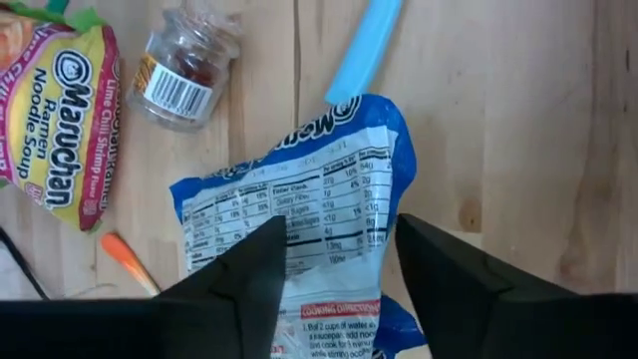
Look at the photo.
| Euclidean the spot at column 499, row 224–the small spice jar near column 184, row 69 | 155 mm |
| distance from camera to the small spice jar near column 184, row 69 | 152 mm |
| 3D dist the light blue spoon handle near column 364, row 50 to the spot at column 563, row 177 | 92 mm |
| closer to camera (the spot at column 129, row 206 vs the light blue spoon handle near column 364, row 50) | The light blue spoon handle near column 364, row 50 |
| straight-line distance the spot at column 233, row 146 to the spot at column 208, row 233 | 68 mm |
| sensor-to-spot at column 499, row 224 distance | 131 mm |
